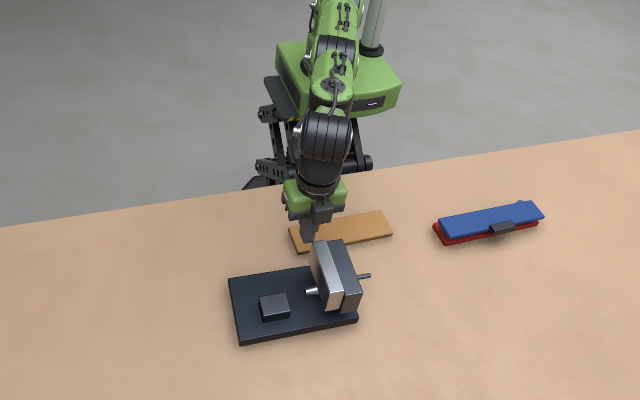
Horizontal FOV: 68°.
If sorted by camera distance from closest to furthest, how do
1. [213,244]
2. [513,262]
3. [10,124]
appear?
1. [213,244]
2. [513,262]
3. [10,124]

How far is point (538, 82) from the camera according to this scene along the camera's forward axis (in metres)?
3.163

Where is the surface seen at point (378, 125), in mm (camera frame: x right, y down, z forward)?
(321, -408, 2594)

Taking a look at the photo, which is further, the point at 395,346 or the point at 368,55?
the point at 368,55

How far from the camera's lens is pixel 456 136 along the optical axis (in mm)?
2625

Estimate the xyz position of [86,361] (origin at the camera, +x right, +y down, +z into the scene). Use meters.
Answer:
(-0.377, 0.260, 0.763)

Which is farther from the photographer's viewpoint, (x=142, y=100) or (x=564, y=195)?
(x=142, y=100)

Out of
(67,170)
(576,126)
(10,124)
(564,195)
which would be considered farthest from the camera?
(576,126)

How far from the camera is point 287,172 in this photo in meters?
1.303

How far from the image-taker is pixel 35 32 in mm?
2739

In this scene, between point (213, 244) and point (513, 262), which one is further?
point (513, 262)

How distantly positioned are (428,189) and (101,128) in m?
1.754

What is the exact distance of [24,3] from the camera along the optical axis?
293.5 centimetres

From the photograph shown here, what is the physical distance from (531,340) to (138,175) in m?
1.742

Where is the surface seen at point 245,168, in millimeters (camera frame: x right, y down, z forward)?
(-350, -148, 2223)

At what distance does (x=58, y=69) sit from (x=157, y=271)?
2.142 m

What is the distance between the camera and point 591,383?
861 millimetres

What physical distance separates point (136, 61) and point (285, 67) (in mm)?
1772

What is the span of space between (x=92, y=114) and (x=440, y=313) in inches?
81.05

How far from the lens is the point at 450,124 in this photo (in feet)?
8.841

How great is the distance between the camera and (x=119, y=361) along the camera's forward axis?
2.527ft

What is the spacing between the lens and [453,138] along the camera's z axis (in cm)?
260.9

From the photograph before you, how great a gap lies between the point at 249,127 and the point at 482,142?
1278 mm
